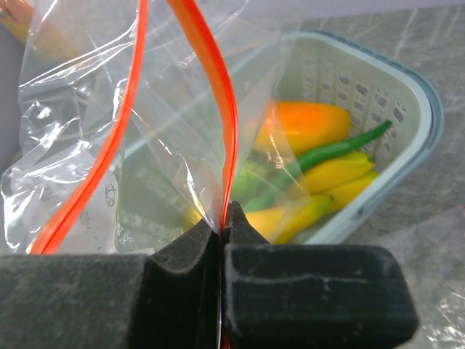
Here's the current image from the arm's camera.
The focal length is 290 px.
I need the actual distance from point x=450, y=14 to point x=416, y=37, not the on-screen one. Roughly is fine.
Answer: 3 in
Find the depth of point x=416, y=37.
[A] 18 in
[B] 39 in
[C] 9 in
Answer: A
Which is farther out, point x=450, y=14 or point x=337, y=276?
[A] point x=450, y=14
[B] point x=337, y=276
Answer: A
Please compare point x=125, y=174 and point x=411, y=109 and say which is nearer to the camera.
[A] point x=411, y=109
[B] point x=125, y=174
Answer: A
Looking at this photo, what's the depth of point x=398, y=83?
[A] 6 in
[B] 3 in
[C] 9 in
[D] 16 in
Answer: C
